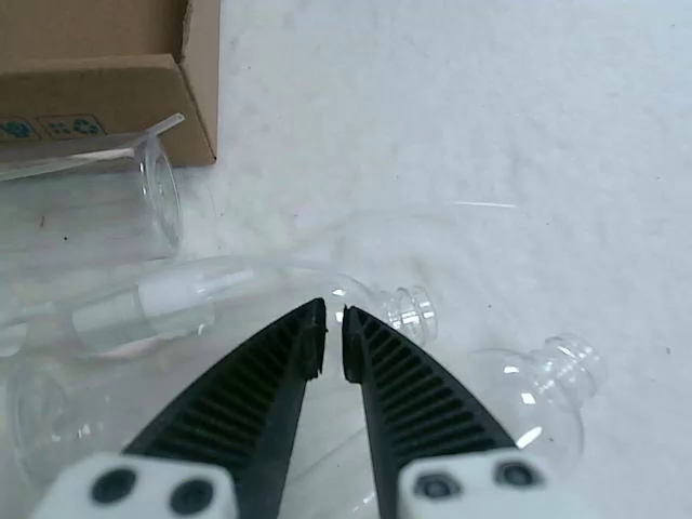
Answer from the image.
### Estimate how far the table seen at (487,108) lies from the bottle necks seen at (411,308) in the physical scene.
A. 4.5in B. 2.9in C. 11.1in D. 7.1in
A

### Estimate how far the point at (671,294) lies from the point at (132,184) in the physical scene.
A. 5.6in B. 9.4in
B

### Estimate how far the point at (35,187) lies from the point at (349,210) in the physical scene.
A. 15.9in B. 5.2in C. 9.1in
B

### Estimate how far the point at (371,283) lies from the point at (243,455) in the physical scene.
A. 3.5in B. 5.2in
B

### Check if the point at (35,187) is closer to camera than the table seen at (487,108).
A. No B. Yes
B

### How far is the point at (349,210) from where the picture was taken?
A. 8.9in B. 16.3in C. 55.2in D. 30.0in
A

